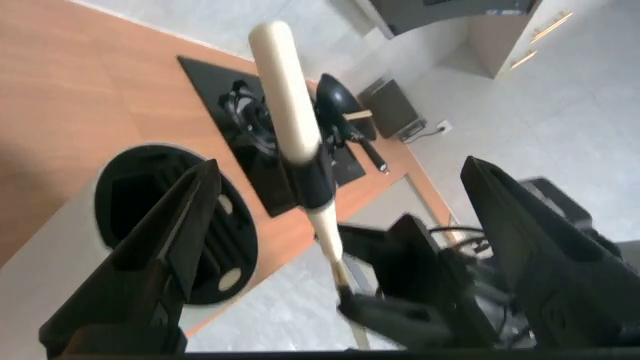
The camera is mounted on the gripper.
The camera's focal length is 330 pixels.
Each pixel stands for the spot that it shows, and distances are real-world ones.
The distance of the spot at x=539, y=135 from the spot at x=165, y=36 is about 209.4 cm.
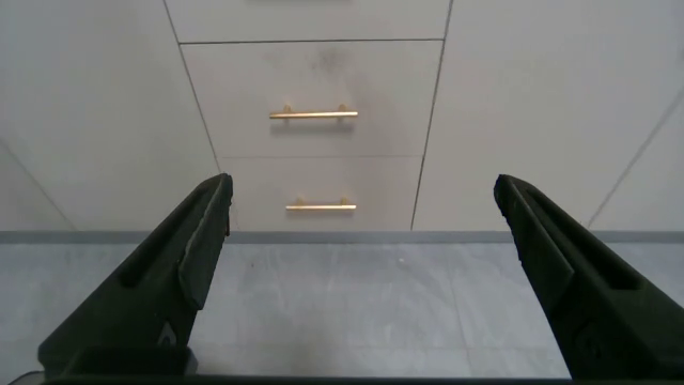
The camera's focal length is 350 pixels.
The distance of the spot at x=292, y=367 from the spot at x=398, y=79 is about 62.2 cm.
